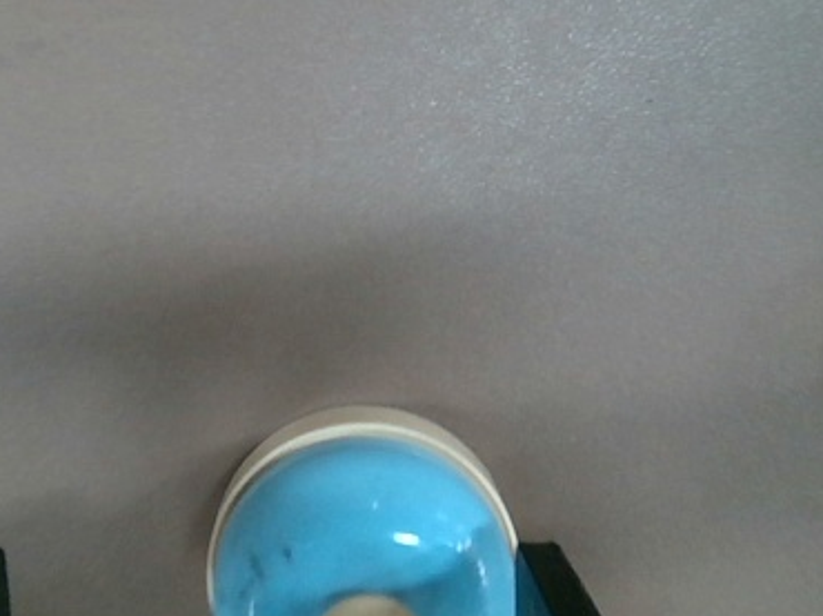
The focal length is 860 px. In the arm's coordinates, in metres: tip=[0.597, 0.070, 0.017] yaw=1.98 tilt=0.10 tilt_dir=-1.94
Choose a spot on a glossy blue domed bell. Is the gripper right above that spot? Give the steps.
Glossy blue domed bell: pixel (363, 605)
Where the gripper would land: (261, 561)
Offset right in the image ≈ 0.019 m
Offset up in the image ≈ -0.001 m
Image right, in the arm's axes = (cos(yaw), sin(yaw)) = (cos(1.98), sin(1.98)) = (-0.398, 0.917)
Image up, in the arm's axes = (-sin(yaw), cos(yaw)) = (-0.917, -0.398)
Move = offset right * image right + offset up * image up = 0.019 * (-0.398, 0.917) + (-0.001) * (-0.917, -0.398) = (-0.007, 0.018) m
New position = tip + move = (0.597, 0.070) + (-0.007, 0.018) = (0.590, 0.088) m
Length of the move = sqrt((-0.007)^2 + 0.018^2) = 0.019 m
Lined up (within 0.02 m)? 0.019 < 0.02, so yes
